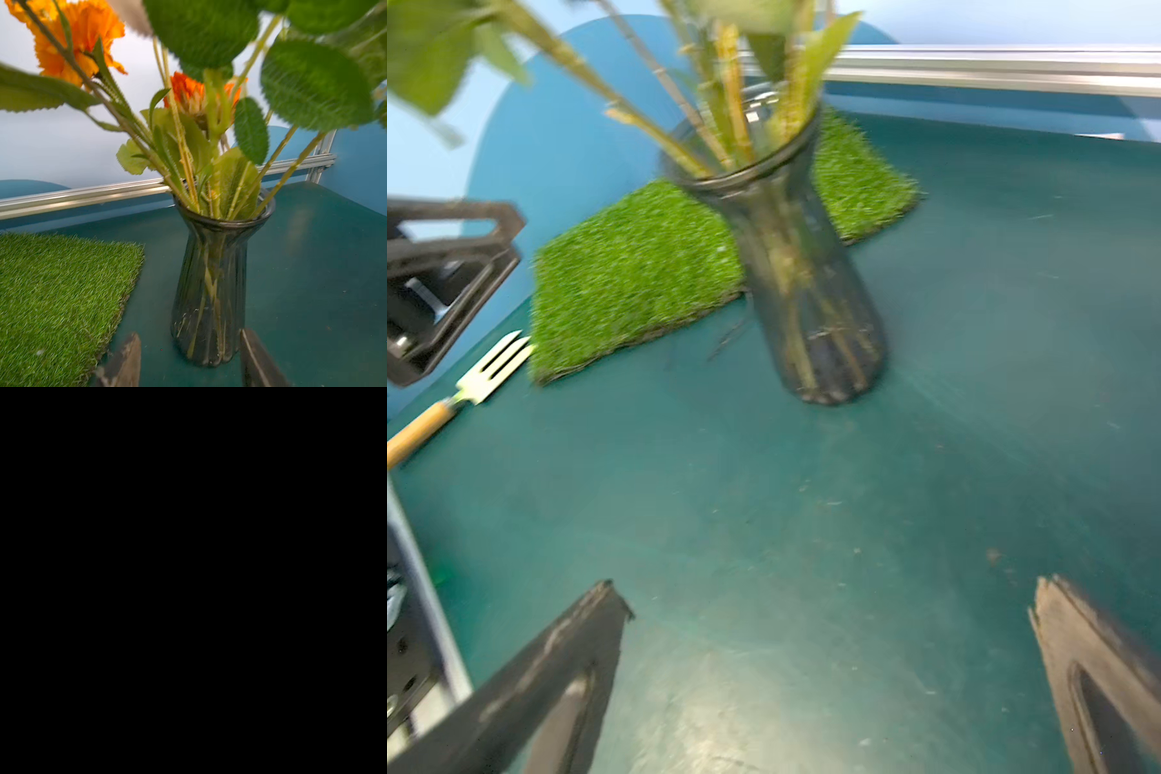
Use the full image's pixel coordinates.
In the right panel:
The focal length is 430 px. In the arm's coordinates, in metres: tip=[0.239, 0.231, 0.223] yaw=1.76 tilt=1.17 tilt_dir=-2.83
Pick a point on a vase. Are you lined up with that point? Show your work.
Vase: pixel (804, 281)
Going straight down, the gripper lands at: (918, 708)
Offset right in the picture ≈ -0.037 m
Offset up in the picture ≈ 0.218 m
Picture right, in the arm's axes = (cos(yaw), sin(yaw)) = (cos(1.76), sin(1.76)) = (-0.188, 0.982)
Picture up, in the arm's axes = (-sin(yaw), cos(yaw)) = (-0.982, -0.188)
Move = offset right · picture right + offset up · picture up = -0.037 · (-0.188, 0.982) + 0.218 · (-0.982, -0.188) = (-0.207, -0.077) m
New position = tip + move = (0.239, 0.231) + (-0.207, -0.077) = (0.032, 0.154) m
Length of the move = √((-0.207)² + (-0.077)²) = 0.221 m
Lined up (within 0.02 m)? 0.221 ≥ 0.02, so no
